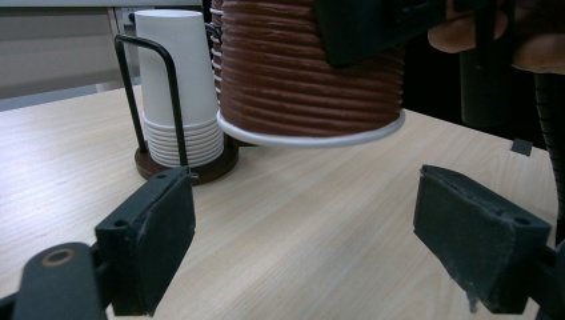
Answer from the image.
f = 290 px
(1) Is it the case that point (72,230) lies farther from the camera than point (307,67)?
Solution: yes
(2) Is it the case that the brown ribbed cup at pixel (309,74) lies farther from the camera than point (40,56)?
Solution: no
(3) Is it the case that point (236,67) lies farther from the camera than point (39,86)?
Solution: no
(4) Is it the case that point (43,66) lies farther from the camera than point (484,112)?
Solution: yes
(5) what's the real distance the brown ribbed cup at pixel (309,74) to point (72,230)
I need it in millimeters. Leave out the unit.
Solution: 226
